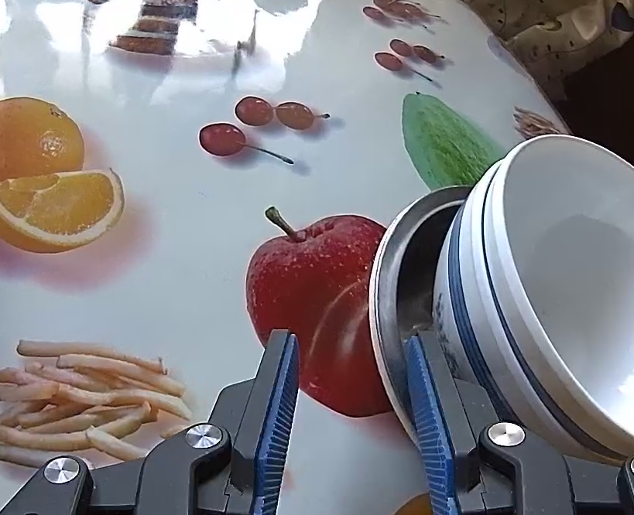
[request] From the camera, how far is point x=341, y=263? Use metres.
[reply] 0.19 m.
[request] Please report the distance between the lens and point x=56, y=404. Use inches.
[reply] 5 in.
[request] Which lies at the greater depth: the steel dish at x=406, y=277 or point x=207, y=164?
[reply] Point x=207, y=164.
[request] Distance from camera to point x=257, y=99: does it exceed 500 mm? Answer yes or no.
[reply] No.
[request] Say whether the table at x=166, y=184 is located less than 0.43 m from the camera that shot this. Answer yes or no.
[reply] Yes.
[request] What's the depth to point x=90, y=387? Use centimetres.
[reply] 13 cm.
